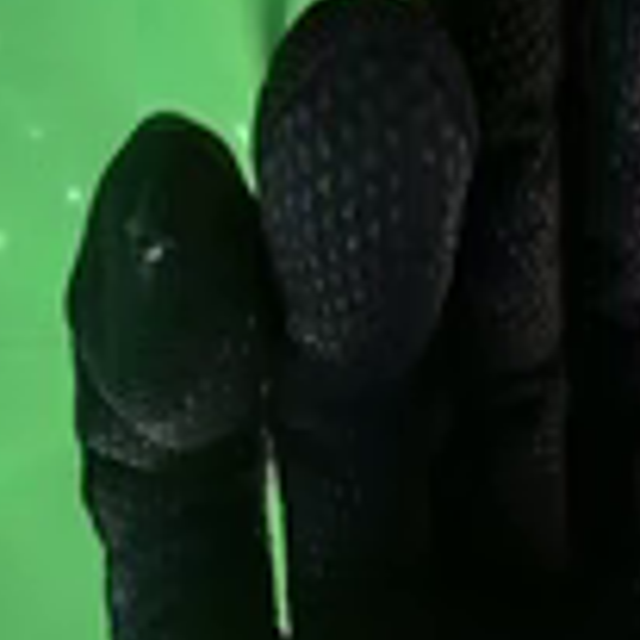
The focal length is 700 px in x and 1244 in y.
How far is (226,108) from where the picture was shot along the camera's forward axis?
116.0 cm

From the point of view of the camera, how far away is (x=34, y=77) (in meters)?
1.04

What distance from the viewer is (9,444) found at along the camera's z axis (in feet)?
3.80

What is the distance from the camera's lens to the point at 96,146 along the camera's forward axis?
110.1cm

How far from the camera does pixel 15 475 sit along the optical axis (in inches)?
46.22

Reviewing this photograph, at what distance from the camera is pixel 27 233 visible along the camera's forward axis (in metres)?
1.09

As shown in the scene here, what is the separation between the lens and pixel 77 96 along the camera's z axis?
3.517 ft
